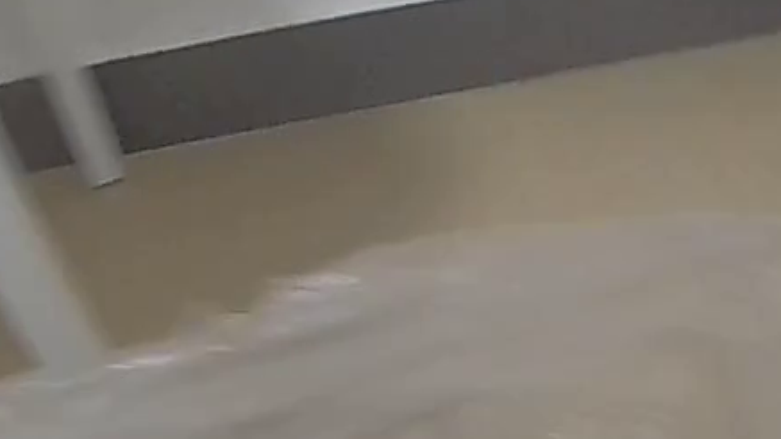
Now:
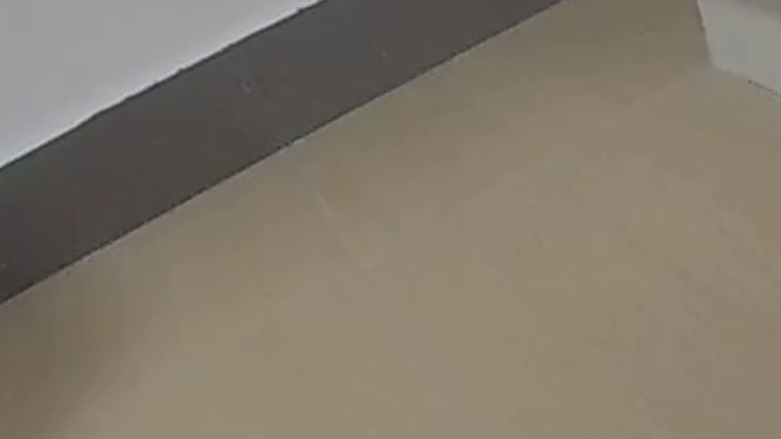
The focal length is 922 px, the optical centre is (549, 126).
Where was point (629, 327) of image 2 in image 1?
out of view
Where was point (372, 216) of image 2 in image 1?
[705, 159]
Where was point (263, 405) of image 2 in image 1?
[599, 292]
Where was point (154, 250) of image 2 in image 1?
[505, 113]
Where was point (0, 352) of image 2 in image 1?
[356, 156]
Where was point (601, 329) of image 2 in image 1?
out of view
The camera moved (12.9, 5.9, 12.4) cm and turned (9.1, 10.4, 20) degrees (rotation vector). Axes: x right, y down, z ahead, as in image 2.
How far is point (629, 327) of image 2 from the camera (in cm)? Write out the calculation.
In image 1: out of view, so can't triangulate
Depth by eye ~ 44.1 cm
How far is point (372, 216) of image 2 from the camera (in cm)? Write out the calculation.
In image 1: (705, 159)
Lens distortion: small
Without the rotation = (705, 159) rotated by (-9.1, -10.4, -20) degrees = (568, 277)
Shift in x = 568 - 372 = 196 px
Pixels from centre = 568 - 549 = 19 px
Depth = (focal length * move right - pixels from centre * move ahead) / shift = (922 * 12.9 - 19 * 12.4) / 196 = (11893.8 - 235.6) / 196 = 11658.2 / 196 = 59.5 cm
